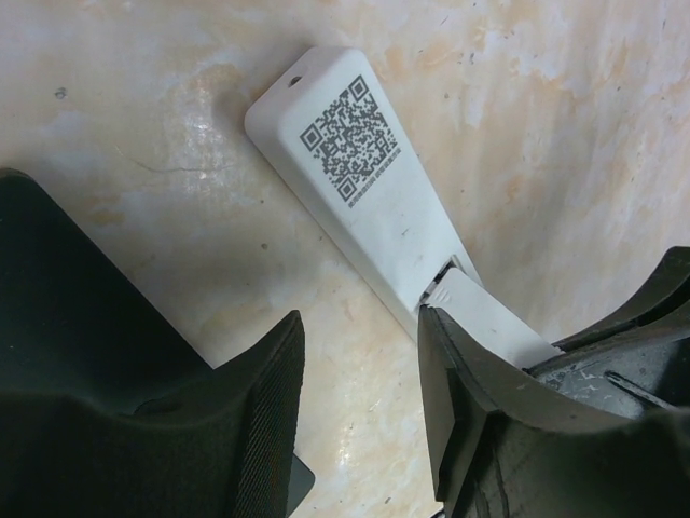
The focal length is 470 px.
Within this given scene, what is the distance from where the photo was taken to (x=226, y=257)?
14.2cm

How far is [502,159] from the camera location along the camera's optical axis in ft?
0.709

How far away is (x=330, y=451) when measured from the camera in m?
0.204

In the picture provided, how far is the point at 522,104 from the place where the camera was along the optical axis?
21.2cm

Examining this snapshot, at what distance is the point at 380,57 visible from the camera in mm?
154

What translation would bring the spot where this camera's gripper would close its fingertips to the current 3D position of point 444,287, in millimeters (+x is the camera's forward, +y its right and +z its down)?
(30, 31, -8)

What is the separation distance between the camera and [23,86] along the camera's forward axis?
100 mm

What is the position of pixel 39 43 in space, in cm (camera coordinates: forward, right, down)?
(9.9, -6.3, -4.5)

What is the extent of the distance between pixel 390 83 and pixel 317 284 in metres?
0.075

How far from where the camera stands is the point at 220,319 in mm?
148

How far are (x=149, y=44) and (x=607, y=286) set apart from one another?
0.365 metres

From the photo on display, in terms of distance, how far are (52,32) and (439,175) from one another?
13.7 centimetres

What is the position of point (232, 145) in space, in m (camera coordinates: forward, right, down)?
(0.132, -0.031, -0.032)

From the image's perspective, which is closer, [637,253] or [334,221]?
[334,221]

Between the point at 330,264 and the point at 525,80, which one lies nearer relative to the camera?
the point at 330,264

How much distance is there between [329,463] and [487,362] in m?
0.128

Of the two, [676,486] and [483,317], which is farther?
[483,317]

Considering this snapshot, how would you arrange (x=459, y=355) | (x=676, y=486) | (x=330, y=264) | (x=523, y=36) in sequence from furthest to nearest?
(x=523, y=36)
(x=330, y=264)
(x=459, y=355)
(x=676, y=486)

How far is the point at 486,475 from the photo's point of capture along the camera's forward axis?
0.068 m

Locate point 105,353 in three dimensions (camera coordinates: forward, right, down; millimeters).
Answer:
(115, -58, 23)

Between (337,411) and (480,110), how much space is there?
14.2 centimetres

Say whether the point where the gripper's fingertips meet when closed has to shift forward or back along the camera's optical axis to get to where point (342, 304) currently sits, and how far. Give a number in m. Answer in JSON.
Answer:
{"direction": "forward", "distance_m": 0.030}

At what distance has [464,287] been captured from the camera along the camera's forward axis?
0.180 metres

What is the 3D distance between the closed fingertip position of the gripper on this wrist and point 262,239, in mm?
42

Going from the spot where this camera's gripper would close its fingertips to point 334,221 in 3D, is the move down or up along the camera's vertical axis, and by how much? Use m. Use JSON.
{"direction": "up", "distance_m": 0.030}

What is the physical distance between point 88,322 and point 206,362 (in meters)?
0.045

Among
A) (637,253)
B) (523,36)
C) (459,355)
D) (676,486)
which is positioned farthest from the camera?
(637,253)
